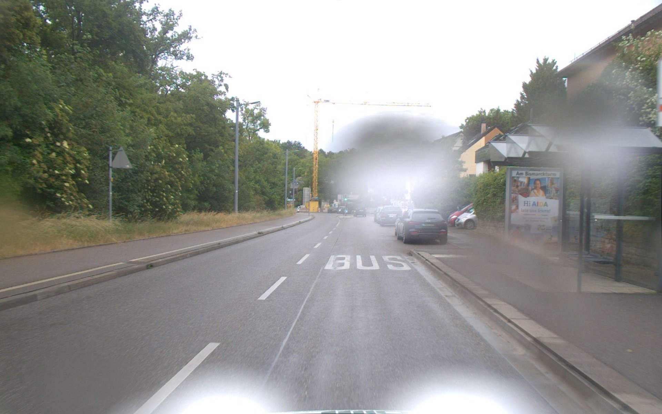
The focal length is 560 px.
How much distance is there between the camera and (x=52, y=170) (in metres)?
18.0

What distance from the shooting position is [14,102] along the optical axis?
1674 cm

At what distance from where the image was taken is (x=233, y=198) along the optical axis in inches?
1654

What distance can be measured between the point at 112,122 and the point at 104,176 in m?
3.02

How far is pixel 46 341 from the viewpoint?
234 inches

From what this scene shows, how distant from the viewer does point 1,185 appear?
16.3 meters

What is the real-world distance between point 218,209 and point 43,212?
2368cm

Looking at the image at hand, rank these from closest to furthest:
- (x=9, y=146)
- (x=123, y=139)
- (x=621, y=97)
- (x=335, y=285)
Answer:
(x=335, y=285)
(x=621, y=97)
(x=9, y=146)
(x=123, y=139)

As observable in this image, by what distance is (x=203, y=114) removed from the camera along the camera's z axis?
41.9m

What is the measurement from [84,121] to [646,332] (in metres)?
20.0

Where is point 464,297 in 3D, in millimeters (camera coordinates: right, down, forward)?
(2210, 1538, 9575)

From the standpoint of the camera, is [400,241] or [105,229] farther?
[400,241]

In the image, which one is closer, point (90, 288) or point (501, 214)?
point (90, 288)

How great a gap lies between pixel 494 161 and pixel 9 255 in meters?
11.6

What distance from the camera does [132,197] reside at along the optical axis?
2503 centimetres

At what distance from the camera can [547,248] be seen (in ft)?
42.6

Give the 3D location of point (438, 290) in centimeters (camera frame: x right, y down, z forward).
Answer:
(193, 156, 1051)

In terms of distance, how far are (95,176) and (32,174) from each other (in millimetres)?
3209

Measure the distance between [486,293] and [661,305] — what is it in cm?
242

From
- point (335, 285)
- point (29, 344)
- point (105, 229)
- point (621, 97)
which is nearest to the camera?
point (29, 344)

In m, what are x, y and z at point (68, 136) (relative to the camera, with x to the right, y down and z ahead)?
(-8.94, -2.15, 18.60)

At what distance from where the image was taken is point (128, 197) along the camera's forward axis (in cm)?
2517

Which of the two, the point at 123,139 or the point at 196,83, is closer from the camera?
the point at 123,139
